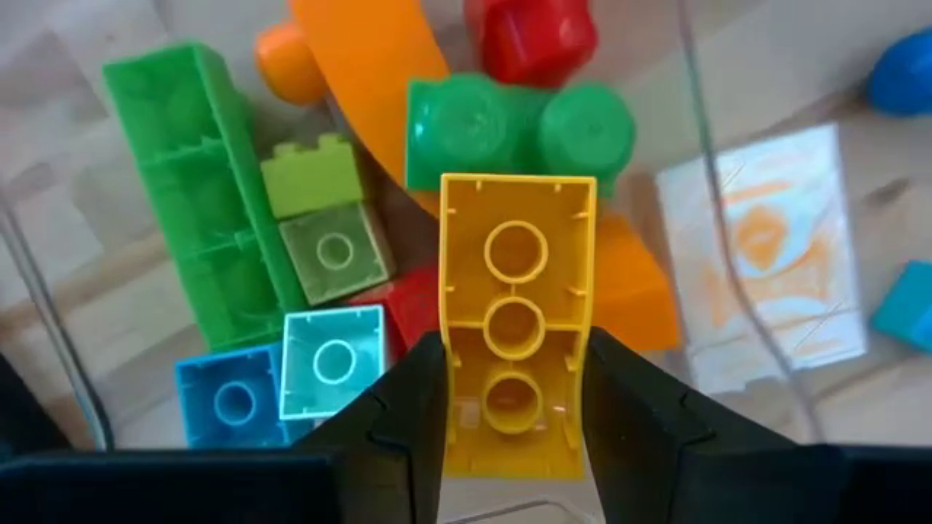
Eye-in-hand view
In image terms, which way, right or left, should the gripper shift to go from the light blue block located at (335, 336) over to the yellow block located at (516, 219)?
right

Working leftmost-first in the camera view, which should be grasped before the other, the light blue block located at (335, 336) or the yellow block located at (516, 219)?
the light blue block

